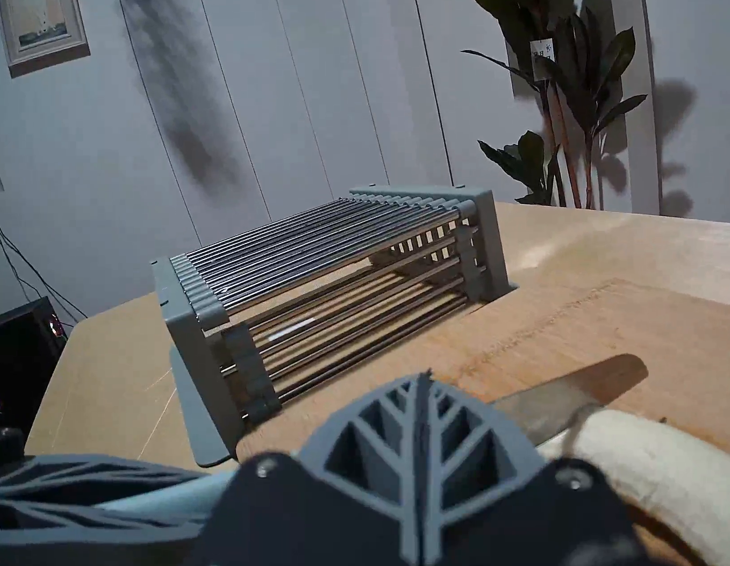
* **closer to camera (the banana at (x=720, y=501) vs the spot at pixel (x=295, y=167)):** banana at (x=720, y=501)
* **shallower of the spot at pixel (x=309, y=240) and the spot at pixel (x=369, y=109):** spot at pixel (x=309, y=240)
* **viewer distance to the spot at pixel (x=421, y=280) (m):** 0.30
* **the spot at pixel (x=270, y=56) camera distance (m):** 2.32
